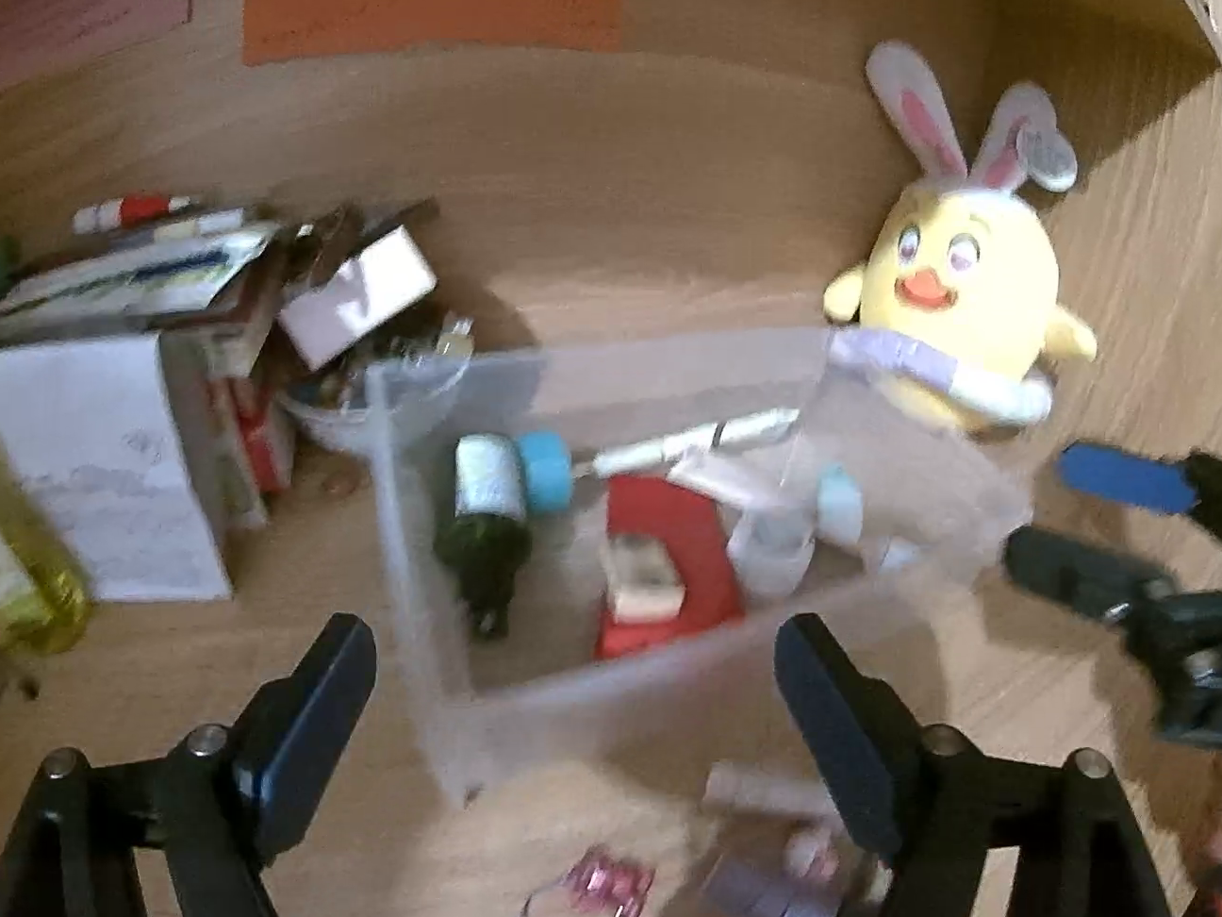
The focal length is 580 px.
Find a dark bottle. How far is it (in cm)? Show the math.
Position in the image: (484, 543)
Endpoints: (443, 527), (531, 546)
Apparent size = sqrt((531 - 443)^2 + (546 - 527)^2) = 90 px
Physical size ≈ 3.6 cm
Depth = focal length * physical size / apparent size = 580 * 3.6 / 90 = 23.2 cm
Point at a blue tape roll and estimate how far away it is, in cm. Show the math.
Position in the image: (541, 450)
Endpoints: (539, 430), (555, 513)
Apparent size = sqrt((555 - 539)^2 + (513 - 430)^2) = 85 px
Physical size ≈ 3.8 cm
Depth = focal length * physical size / apparent size = 580 * 3.8 / 85 = 25.9 cm
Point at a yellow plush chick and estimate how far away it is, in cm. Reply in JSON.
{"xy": [961, 272], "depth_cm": 29.1}
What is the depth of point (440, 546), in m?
0.226
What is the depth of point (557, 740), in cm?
16.3
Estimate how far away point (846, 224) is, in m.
0.384
